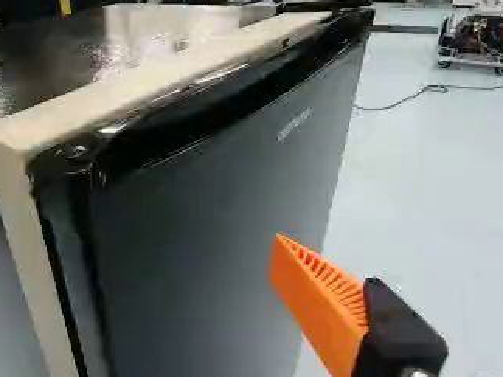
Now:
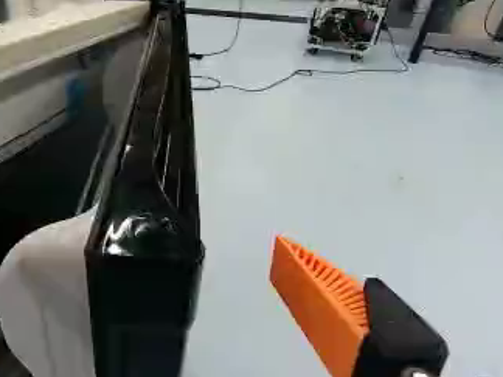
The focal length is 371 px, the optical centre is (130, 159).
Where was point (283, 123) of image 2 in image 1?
[415, 146]
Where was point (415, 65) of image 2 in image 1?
out of view
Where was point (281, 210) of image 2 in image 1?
[425, 247]
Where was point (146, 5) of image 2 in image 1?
[326, 16]
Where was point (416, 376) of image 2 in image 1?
on the gripper
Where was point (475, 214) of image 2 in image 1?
out of view
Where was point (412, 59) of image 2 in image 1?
out of view
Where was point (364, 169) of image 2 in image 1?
out of view
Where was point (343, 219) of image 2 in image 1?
out of view
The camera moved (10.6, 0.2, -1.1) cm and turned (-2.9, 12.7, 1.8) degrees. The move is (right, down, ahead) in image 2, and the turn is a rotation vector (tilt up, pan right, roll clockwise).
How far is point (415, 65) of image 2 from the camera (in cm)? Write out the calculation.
Match in image 1: out of view, so can't triangulate
Depth by eye: about 287.7 cm
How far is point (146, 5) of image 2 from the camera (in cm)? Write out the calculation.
Match in image 1: (326, 16)
Lens distortion: small
With the camera's turn undone = (326, 16) rotated by (2.9, -12.7, -1.8) degrees = (229, 3)
Shift in x = 229 - 146 = 83 px
Pixels from centre = 229 - 130 = 99 px
Depth = (focal length * move right - pixels from centre * move ahead) / shift = (371 * 10.6 - 99 * (-1.1)) / 83 = (3932.6 - (-108.9)) / 83 = 4041.5 / 83 = 48.7 cm
